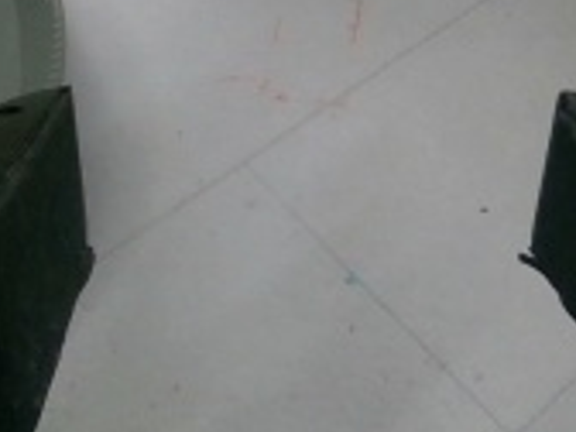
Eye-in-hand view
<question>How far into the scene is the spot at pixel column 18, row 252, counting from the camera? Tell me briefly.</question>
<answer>Along the camera's viewing axis, the spot at pixel column 18, row 252 is 8.2cm out.</answer>
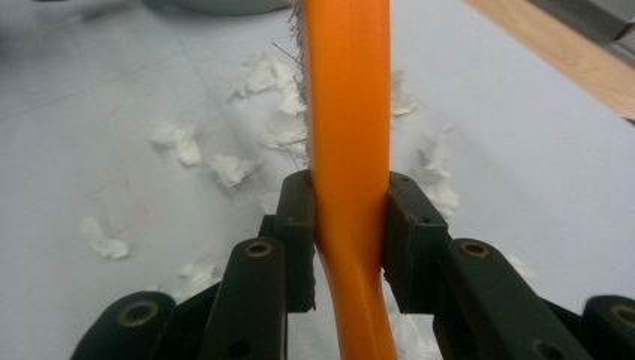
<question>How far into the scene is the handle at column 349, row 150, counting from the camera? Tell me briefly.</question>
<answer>Along the camera's viewing axis, the handle at column 349, row 150 is 8.7cm out.</answer>
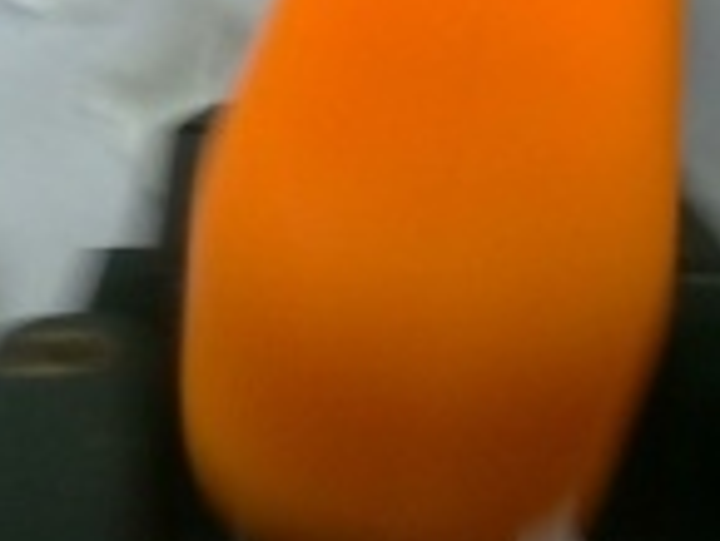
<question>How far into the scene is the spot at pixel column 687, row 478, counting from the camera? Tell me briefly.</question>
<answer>Along the camera's viewing axis, the spot at pixel column 687, row 478 is 8.8cm out.</answer>
